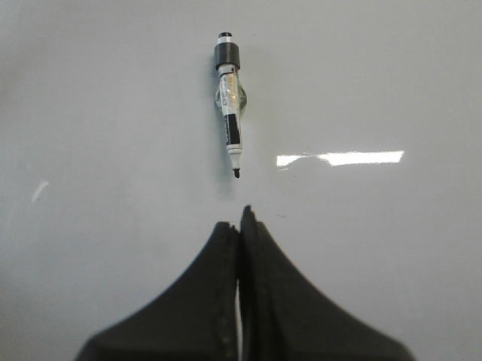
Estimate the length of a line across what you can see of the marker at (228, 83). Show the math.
True size ≈ 11.6 cm
Edge pixels: (220, 34), (240, 155)
Size in the image = sqrt((240 - 220)^2 + (155 - 34)^2) = 123 px
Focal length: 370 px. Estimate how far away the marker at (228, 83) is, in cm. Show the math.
Depth = focal length * true size / size in the image = 370 * 11.6 / 123 = 34.9 cm
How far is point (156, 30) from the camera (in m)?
0.38
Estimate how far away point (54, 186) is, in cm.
36.5
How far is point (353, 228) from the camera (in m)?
0.35
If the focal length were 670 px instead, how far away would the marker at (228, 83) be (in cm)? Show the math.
Depth = focal length * true size / size in the image = 670 * 11.6 / 123 = 63.2 cm
